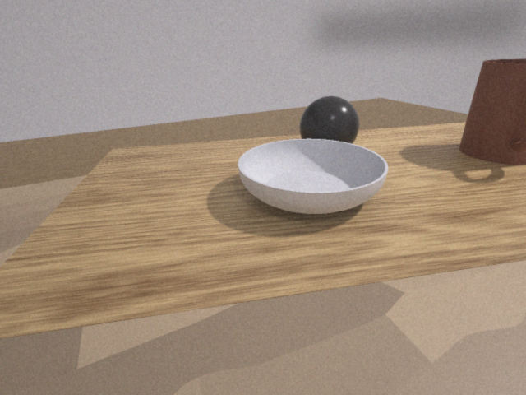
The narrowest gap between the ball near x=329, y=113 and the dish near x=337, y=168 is 0.8cm.
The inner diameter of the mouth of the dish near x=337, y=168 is 12.7cm.
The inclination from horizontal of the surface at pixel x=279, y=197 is 80°.
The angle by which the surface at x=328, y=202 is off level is 76°.
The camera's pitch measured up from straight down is 62°.
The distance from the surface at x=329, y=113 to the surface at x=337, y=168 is 6.2cm.
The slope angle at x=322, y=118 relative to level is 63°.
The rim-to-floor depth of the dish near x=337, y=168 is 2.9cm.
